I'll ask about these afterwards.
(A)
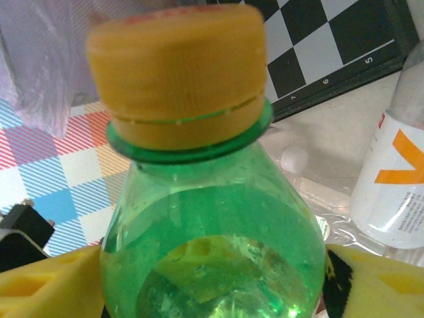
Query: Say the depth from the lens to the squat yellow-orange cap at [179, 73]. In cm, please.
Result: 5
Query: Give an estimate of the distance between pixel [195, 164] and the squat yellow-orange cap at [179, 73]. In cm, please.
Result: 2
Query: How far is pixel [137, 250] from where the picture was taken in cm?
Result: 7
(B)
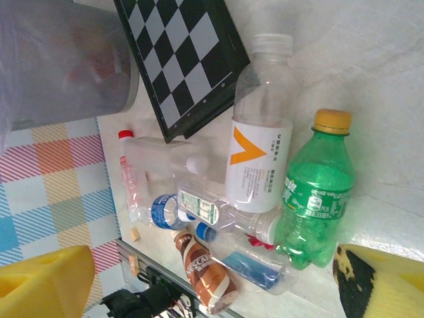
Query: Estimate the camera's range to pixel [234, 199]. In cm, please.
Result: 30
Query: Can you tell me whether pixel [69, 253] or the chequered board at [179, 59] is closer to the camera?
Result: pixel [69, 253]
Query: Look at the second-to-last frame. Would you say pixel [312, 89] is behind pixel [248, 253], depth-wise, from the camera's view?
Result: Yes
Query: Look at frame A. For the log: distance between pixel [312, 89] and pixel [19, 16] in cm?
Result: 30
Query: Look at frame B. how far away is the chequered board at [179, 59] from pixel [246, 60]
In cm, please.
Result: 10
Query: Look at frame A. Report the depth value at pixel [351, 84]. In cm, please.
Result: 22
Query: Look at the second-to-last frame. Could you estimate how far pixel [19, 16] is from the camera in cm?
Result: 26
